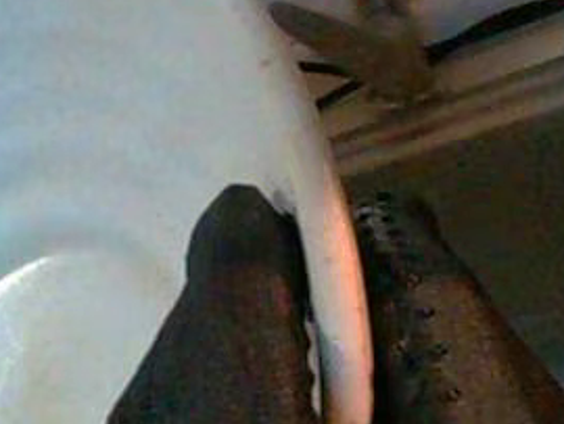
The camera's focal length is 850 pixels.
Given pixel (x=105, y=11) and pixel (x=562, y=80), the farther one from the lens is pixel (x=562, y=80).
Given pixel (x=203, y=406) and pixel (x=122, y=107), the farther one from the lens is pixel (x=122, y=107).
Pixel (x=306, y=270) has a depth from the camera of eight centimetres.
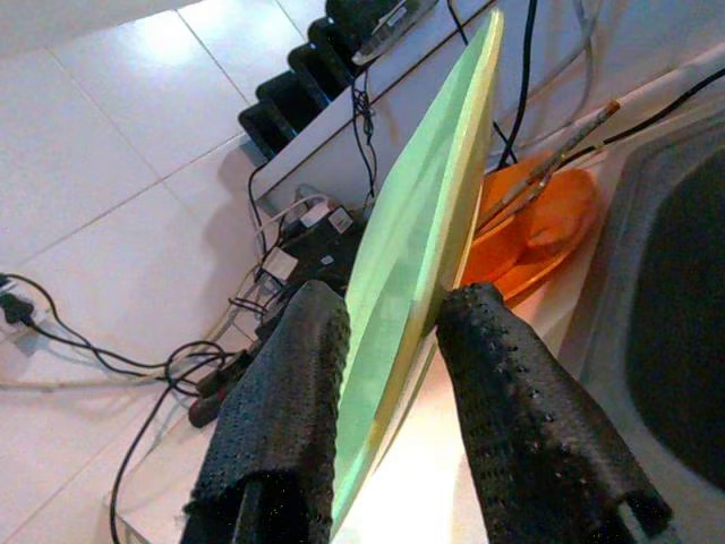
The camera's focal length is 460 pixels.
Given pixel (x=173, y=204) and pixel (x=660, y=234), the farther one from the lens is pixel (x=173, y=204).
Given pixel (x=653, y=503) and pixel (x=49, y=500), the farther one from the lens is pixel (x=49, y=500).
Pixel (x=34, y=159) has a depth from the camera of seventy centimetres.
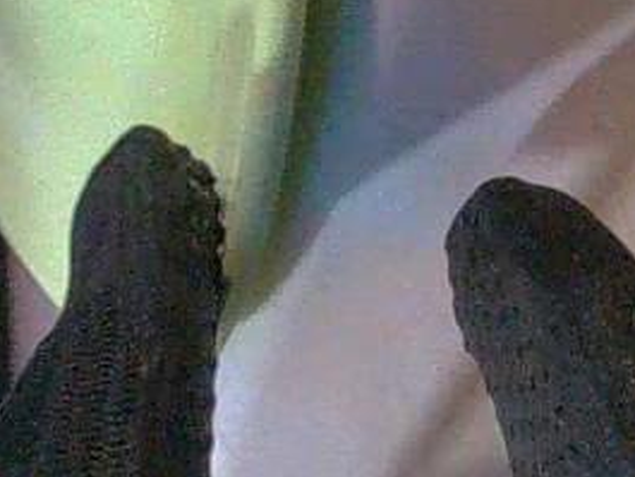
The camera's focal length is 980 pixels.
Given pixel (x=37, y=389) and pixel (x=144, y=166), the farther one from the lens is pixel (x=144, y=166).
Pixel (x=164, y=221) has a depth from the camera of nine centimetres.
